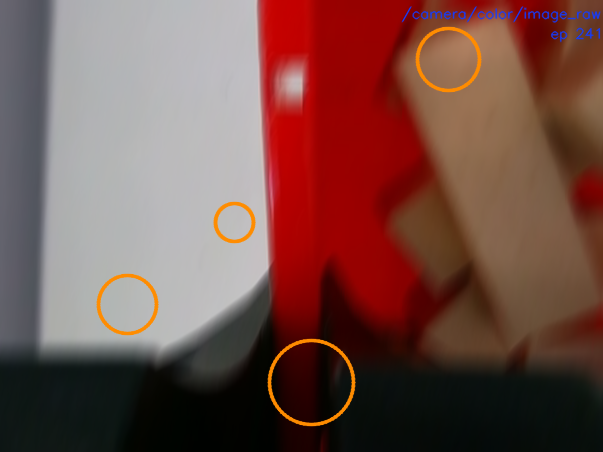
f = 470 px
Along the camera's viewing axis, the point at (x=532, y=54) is 15.5 centimetres out.
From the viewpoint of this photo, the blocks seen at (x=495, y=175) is 13.7 centimetres away.
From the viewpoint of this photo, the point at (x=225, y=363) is 7.3 centimetres away.
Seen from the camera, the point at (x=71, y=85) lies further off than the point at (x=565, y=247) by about 22.4 centimetres.
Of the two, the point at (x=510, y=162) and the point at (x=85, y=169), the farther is the point at (x=85, y=169).
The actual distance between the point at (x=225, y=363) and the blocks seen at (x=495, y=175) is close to 10.1 centimetres.
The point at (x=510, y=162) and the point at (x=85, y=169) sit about 32.6 centimetres from each other.
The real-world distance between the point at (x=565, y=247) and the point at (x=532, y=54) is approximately 6.7 centimetres.
